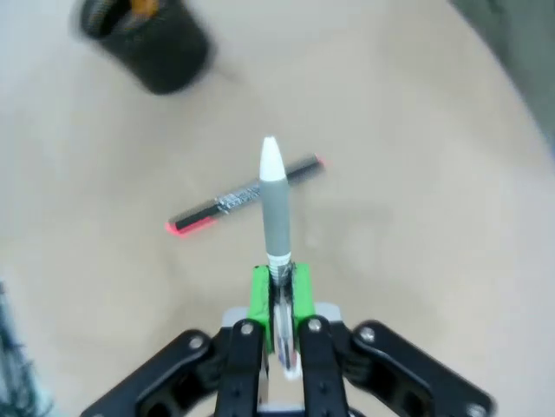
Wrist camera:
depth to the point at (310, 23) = 245 millimetres
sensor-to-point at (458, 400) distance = 62 millimetres
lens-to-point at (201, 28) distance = 214 millimetres
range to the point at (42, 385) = 255 millimetres
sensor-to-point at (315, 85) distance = 242 millimetres
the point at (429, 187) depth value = 230 millimetres
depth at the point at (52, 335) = 256 millimetres
